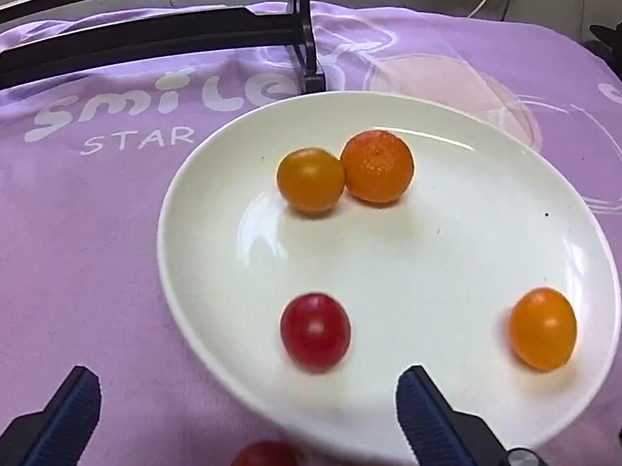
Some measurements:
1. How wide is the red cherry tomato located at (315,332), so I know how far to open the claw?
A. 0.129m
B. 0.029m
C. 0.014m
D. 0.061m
B.
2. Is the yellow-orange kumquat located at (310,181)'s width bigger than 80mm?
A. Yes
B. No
B.
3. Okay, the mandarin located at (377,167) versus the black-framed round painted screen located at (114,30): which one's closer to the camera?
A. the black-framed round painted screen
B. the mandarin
B.
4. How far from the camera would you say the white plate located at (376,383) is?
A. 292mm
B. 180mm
B.
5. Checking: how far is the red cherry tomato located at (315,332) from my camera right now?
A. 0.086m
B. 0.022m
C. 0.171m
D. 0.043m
C.
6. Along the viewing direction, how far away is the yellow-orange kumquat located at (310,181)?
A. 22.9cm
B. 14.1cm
A.
